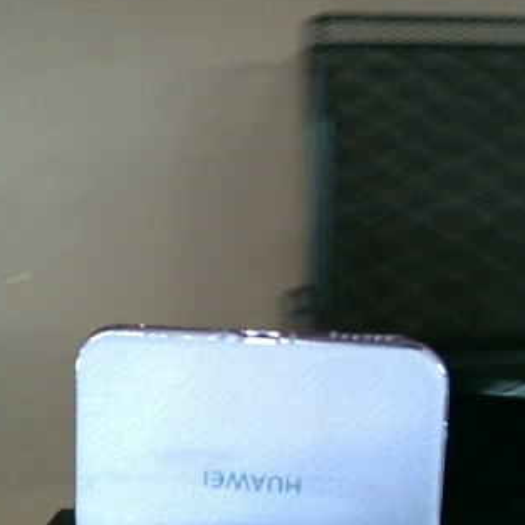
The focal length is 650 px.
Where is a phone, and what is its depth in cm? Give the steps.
Pixel: (262, 465)
Edges: (76, 511), (438, 516)
Apparent size = √((438 - 76)² + (516 - 511)²) = 362 px
Real size ≈ 7.7 cm
Distance from the camera = focal length · real size / apparent size = 650 · 7.7 / 362 = 13.8 cm
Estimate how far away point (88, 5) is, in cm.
34.9
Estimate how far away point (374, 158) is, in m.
0.37
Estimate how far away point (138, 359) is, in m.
0.14
